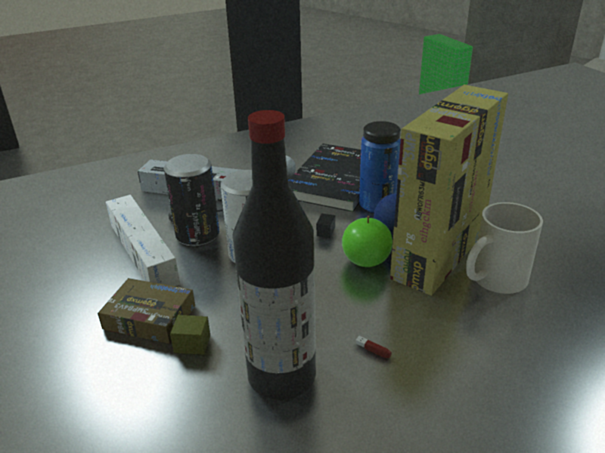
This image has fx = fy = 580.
Prompt: In this picture, how far from the camera is the plug located at (373, 347)? (Unit: inches) Answer in a sentence.
Response: The plug located at (373, 347) has a depth from the camera of 25.9in.

Prompt: I need to know: is the block located at (325, 225) over 20in from the camera?
Response: yes

Prompt: The box located at (146, 309) and the point at (90, 250): distance? (Unit: inches) Answer in a sentence.
Response: The point at (90, 250) lies at a distance from the box located at (146, 309) of about 8.3in.

